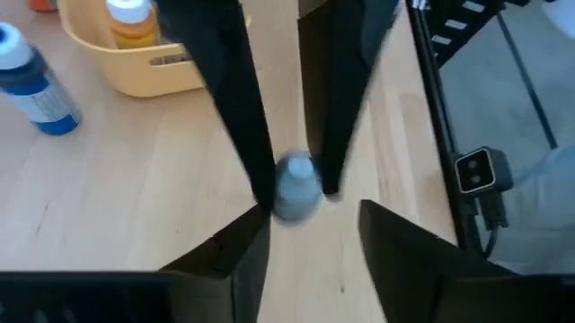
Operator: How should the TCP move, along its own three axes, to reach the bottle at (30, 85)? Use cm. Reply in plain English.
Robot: 19 centimeters to the left, 4 centimeters up and 11 centimeters forward in the hand's frame.
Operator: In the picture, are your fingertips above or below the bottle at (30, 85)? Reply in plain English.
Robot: In the picture, the fingertips are below the bottle at (30, 85).
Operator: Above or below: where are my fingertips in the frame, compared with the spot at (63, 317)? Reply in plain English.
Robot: The fingertips appear above the spot at (63, 317) in the frame.
